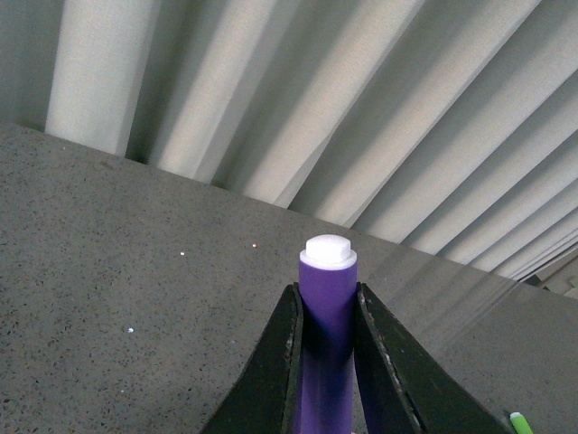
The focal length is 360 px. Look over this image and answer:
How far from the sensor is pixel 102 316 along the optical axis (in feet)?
0.92

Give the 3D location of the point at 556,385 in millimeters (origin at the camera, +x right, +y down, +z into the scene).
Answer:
(422, 257, 562)

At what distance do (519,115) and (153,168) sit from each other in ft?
1.67

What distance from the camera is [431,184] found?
58.6 centimetres

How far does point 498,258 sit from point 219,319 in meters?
0.70

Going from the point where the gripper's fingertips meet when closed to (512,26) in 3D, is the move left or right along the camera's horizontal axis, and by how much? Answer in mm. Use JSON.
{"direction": "right", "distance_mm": 249}

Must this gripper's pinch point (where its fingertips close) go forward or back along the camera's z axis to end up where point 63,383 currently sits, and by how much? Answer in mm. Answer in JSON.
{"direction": "forward", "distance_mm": 131}

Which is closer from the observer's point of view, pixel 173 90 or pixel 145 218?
pixel 145 218

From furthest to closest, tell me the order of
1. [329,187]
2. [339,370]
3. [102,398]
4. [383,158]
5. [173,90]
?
[329,187] → [383,158] → [173,90] → [102,398] → [339,370]

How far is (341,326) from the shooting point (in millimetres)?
89

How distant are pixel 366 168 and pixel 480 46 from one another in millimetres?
206

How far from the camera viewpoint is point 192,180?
1.584ft

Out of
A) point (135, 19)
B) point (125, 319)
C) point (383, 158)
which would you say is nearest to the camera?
point (125, 319)

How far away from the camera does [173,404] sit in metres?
0.26

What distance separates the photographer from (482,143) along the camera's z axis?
0.53 m

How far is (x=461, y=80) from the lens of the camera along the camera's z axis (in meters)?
0.44

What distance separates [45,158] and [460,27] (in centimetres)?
49.0

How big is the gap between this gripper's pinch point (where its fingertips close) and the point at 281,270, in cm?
33.5

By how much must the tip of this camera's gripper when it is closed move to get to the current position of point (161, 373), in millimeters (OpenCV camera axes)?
(-105, 93, 167)

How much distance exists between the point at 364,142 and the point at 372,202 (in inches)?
4.80

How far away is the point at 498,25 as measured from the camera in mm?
409

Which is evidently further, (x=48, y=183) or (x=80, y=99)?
(x=80, y=99)

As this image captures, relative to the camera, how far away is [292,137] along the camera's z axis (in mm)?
481

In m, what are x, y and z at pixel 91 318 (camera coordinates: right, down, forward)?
(-0.151, 0.074, 0.274)

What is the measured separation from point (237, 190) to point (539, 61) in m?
0.45

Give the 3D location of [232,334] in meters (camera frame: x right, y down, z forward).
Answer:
(-0.051, 0.103, 0.328)

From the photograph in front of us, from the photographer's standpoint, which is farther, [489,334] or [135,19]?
[489,334]
